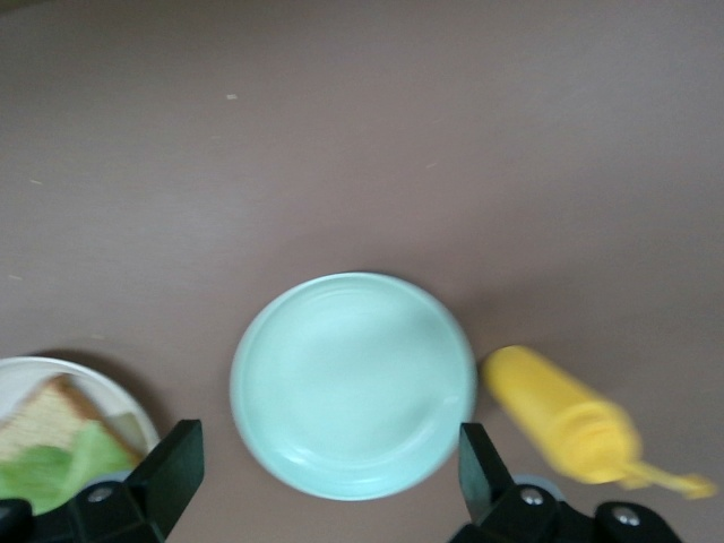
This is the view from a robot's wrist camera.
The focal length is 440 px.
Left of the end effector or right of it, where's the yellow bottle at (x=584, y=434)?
Right
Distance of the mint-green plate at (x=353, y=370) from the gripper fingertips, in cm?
Approximately 22.2 cm
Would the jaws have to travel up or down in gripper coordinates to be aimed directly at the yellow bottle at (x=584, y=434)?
Down
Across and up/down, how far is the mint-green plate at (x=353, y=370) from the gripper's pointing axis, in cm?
0.3 cm right, 5.1 cm down
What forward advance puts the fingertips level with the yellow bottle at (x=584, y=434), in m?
Approximately 0.080 m
